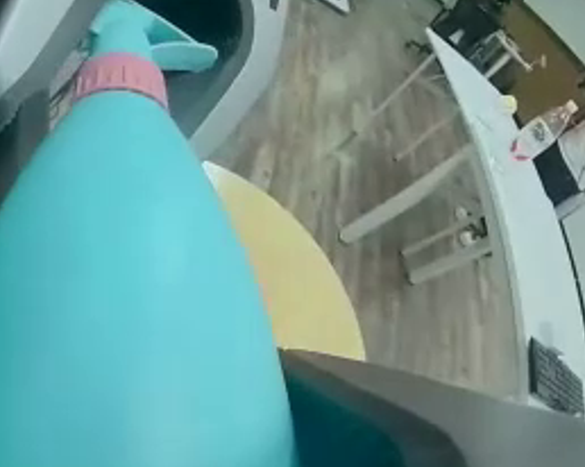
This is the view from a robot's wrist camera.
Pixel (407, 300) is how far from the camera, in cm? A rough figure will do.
around 209 centimeters

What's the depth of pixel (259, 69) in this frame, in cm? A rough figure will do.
around 14 centimeters

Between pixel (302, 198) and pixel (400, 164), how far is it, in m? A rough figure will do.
around 1.12 meters

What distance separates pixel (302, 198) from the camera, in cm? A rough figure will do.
around 192 centimeters

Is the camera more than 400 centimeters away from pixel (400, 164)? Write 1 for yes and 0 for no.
0

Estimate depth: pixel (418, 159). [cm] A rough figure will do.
around 291 centimeters

